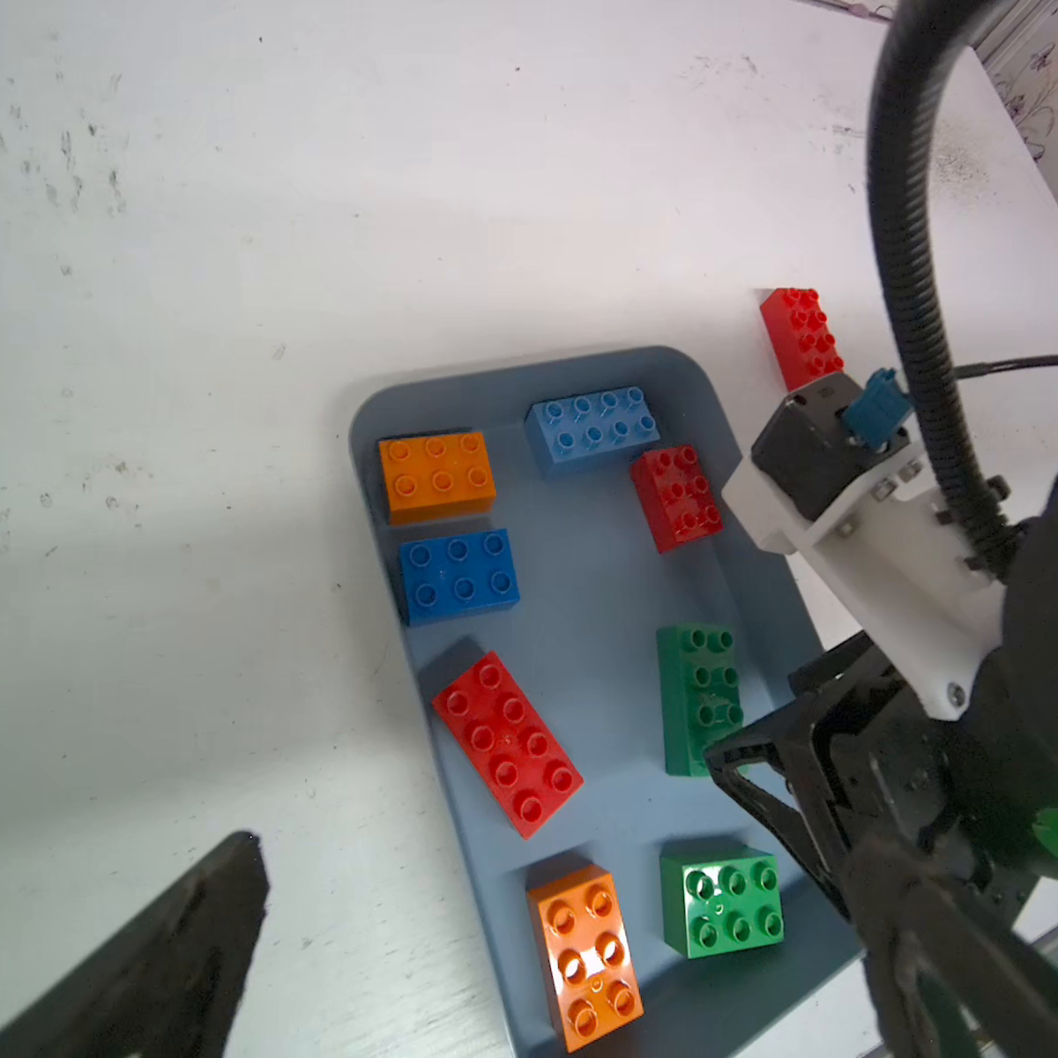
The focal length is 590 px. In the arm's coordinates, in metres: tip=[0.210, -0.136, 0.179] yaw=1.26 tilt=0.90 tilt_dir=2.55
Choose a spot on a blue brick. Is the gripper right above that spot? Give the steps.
Blue brick: at (458, 570)
Where the gripper would land: (428, 809)
Offset right in the picture: about 0.003 m
Offset up in the picture: about 0.089 m
Picture right, in the arm's axes = (cos(yaw), sin(yaw)) = (cos(1.26), sin(1.26)) = (0.306, 0.952)
Picture up, in the arm's axes = (-sin(yaw), cos(yaw)) = (-0.952, 0.306)
Move = offset right * picture right + offset up * picture up = 0.003 * (0.306, 0.952) + 0.089 * (-0.952, 0.306) = (-0.084, 0.030) m
Goal = tip + move = (0.210, -0.136) + (-0.084, 0.030) = (0.126, -0.106) m
Length of the move = sqrt((-0.084)^2 + 0.030^2) = 0.089 m
Lined up (within 0.02 m)? 0.089 >= 0.02, so no
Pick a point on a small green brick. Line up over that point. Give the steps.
Small green brick: at (723, 912)
Where the gripper would land: (428, 809)
Offset right in the picture: about 0.122 m
Offset up in the picture: about -0.039 m
Picture right, in the arm's axes = (cos(yaw), sin(yaw)) = (cos(1.26), sin(1.26)) = (0.306, 0.952)
Picture up, in the arm's axes = (-sin(yaw), cos(yaw)) = (-0.952, 0.306)
Move = offset right * picture right + offset up * picture up = 0.122 * (0.306, 0.952) + (-0.039) * (-0.952, 0.306) = (0.074, 0.104) m
Goal = tip + move = (0.210, -0.136) + (0.074, 0.104) = (0.284, -0.032) m
Length of the move = sqrt(0.074^2 + 0.104^2) = 0.128 m
Already lined up (within 0.02 m)? 0.128 >= 0.02, so no
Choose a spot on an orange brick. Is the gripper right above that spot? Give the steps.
Orange brick: at (576, 905)
Where the gripper would land: (428, 809)
Offset right in the picture: about 0.057 m
Offset up in the picture: about -0.032 m
Picture right, in the arm's axes = (cos(yaw), sin(yaw)) = (cos(1.26), sin(1.26)) = (0.306, 0.952)
Picture up, in the arm's axes = (-sin(yaw), cos(yaw)) = (-0.952, 0.306)
Move = offset right * picture right + offset up * picture up = 0.057 * (0.306, 0.952) + (-0.032) * (-0.952, 0.306) = (0.048, 0.044) m
Goal = tip + move = (0.210, -0.136) + (0.048, 0.044) = (0.258, -0.092) m
Length of the move = sqrt(0.048^2 + 0.044^2) = 0.065 m
Lined up (within 0.02 m)? 0.065 >= 0.02, so no
